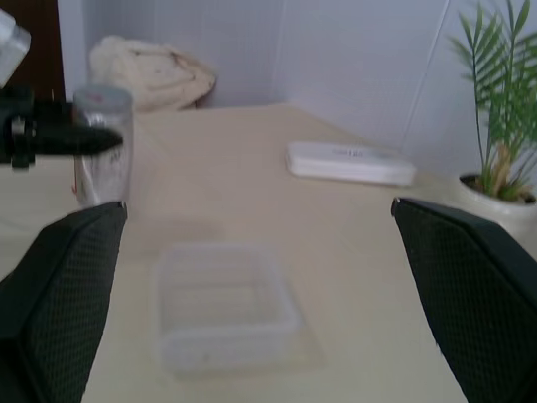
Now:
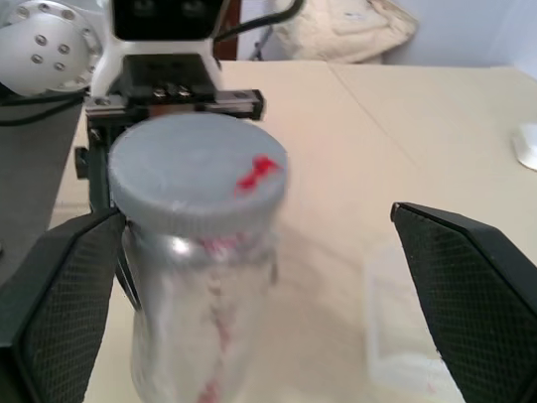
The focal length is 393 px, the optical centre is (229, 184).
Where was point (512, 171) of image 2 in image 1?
[286, 180]
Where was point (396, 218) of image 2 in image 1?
on the gripper
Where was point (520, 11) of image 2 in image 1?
[281, 61]
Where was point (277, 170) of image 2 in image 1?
moved
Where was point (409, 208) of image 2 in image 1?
on the gripper
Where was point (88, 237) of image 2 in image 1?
on the gripper
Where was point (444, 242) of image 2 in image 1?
on the gripper
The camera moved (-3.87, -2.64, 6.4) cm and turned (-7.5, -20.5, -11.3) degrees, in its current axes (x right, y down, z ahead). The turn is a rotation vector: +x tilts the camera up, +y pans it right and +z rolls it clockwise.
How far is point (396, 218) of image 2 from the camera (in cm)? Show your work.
Match in image 1: it moves with the camera, so can't triangulate
Estimated depth ~ 10.3 cm
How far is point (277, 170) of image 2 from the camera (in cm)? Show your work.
Match in image 1: it moved, so can't triangulate
Estimated depth ~ 9.7 cm
